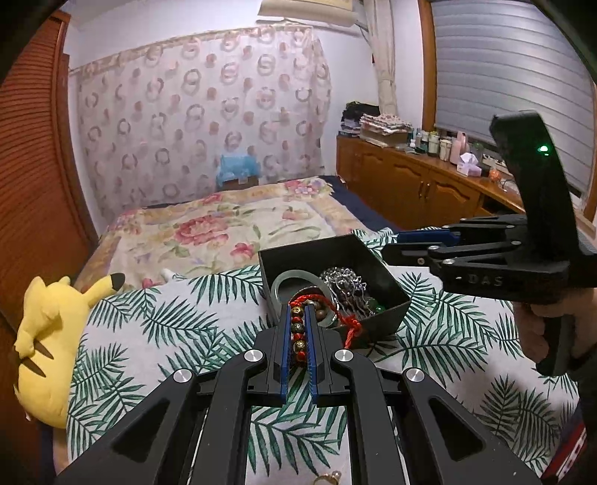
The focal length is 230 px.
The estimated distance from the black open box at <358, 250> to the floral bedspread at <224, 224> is 87.7 centimetres.
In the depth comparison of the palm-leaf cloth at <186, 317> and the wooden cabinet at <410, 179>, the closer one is the palm-leaf cloth.
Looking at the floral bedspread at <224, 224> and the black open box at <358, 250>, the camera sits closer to the black open box.
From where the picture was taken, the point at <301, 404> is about 17.6 centimetres away.
